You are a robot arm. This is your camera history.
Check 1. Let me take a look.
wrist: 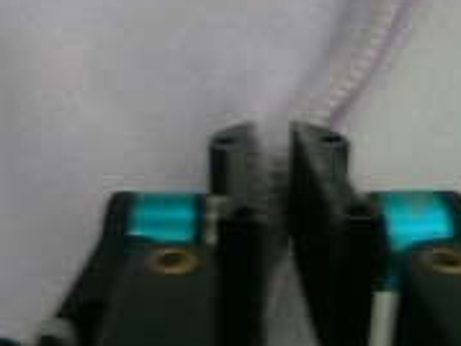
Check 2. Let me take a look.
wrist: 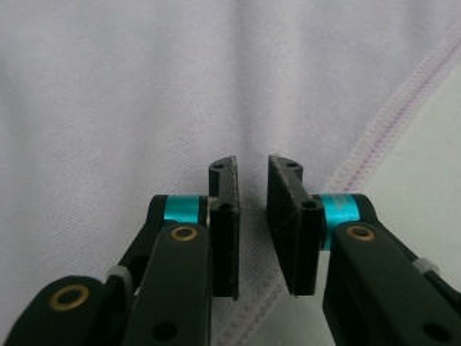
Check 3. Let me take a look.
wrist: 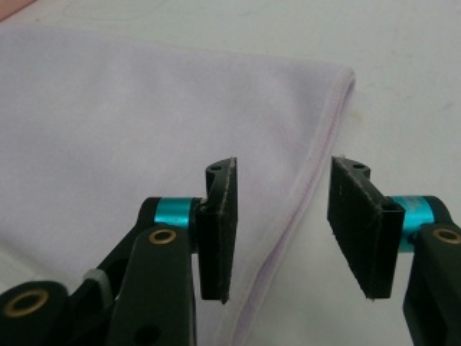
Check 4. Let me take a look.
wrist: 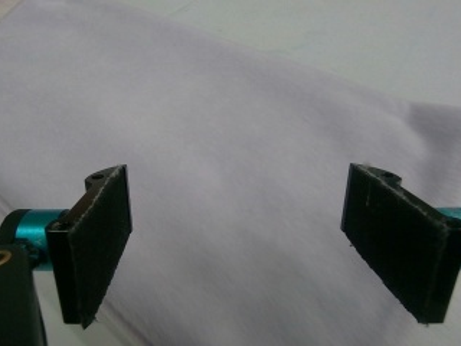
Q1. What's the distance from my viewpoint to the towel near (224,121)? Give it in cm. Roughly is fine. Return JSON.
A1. {"estimate_cm": 20}

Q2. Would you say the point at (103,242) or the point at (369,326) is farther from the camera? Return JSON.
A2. {"estimate": "point at (369,326)"}

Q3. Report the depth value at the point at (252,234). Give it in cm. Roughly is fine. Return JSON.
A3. {"estimate_cm": 15}

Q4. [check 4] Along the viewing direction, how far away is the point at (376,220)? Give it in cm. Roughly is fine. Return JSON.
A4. {"estimate_cm": 9}

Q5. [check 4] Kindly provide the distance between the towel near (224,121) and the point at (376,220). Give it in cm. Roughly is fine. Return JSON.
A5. {"estimate_cm": 13}

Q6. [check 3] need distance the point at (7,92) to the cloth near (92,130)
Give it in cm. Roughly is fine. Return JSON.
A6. {"estimate_cm": 13}

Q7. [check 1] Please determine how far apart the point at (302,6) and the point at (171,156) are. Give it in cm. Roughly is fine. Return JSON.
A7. {"estimate_cm": 5}

